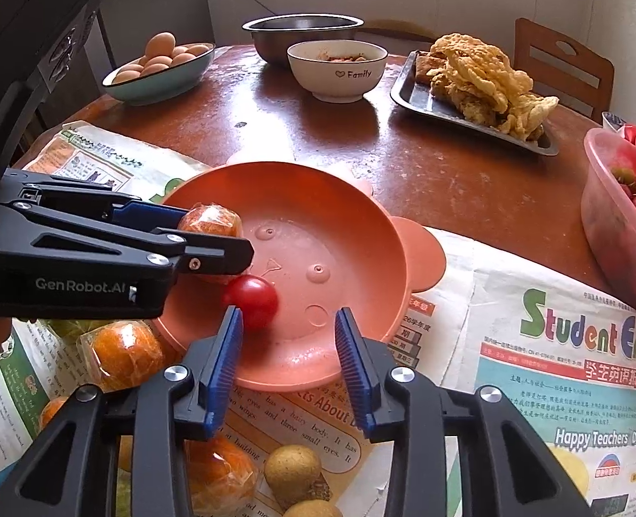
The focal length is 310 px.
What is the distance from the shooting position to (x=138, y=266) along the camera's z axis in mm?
71

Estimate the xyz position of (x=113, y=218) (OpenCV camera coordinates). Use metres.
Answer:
(-0.106, -0.020, 0.132)

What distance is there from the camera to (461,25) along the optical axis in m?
0.760

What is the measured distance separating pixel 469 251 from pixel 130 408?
194 mm

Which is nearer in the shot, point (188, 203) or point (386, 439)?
point (386, 439)

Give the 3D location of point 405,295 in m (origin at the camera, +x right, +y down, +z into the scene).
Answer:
(0.040, 0.017, 0.134)

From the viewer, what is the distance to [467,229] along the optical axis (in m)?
0.198

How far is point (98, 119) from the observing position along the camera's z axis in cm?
33.8

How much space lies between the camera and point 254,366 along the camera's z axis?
0.128m

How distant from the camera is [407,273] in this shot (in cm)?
14.2

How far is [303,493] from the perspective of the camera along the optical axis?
0.311 ft

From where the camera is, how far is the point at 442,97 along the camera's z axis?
32.1cm

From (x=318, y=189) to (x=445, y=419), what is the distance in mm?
154

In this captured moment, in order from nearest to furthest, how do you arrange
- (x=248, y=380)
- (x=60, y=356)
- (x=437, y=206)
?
(x=248, y=380) < (x=60, y=356) < (x=437, y=206)

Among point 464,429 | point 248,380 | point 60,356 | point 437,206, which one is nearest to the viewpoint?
point 464,429

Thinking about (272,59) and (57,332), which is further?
(272,59)

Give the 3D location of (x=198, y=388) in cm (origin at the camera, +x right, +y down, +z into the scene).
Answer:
(-3.1, 3.6, 7.3)

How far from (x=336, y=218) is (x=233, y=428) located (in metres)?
0.131

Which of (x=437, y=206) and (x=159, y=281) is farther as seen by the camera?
(x=437, y=206)

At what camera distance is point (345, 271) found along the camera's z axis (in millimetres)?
170

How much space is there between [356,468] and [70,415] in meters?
0.113

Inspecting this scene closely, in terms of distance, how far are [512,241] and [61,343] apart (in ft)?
1.035

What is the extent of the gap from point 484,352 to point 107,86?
1.640 feet
